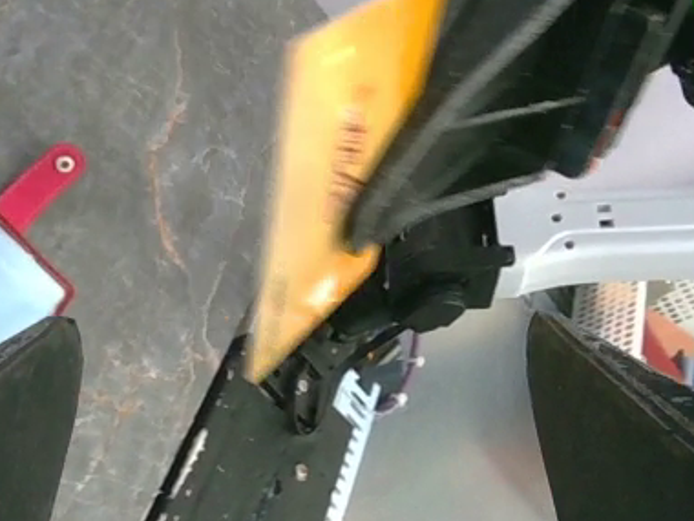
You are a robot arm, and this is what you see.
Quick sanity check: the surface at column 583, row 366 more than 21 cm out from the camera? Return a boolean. false
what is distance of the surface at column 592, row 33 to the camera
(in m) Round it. 0.20 m
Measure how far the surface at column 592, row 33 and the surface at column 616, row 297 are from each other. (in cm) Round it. 71 cm
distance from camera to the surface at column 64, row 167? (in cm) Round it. 42 cm
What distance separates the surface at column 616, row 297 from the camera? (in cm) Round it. 87 cm
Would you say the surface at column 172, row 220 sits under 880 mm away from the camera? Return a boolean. true
